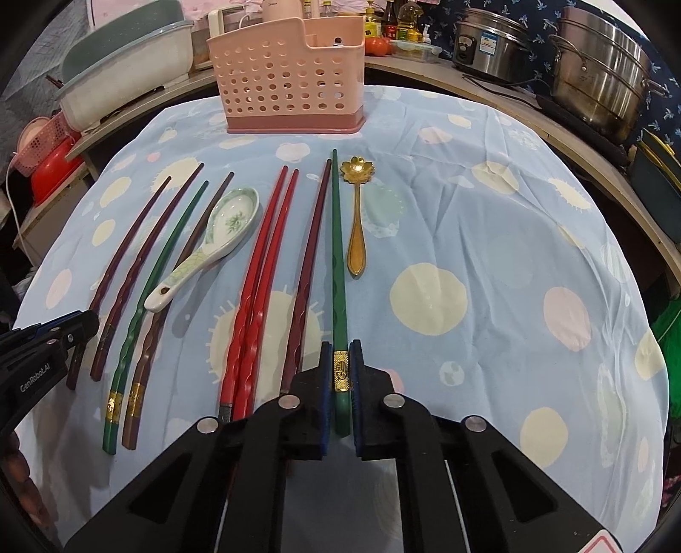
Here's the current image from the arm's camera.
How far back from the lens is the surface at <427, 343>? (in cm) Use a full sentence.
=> The surface at <427, 343> is at a depth of 12.9 centimetres.
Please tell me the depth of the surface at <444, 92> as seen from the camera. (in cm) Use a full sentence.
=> The camera sees the surface at <444, 92> at a depth of 42.8 centimetres.
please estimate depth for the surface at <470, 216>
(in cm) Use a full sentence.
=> The z-distance from the camera to the surface at <470, 216> is 17.7 centimetres.
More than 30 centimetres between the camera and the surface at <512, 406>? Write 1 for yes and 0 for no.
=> 0
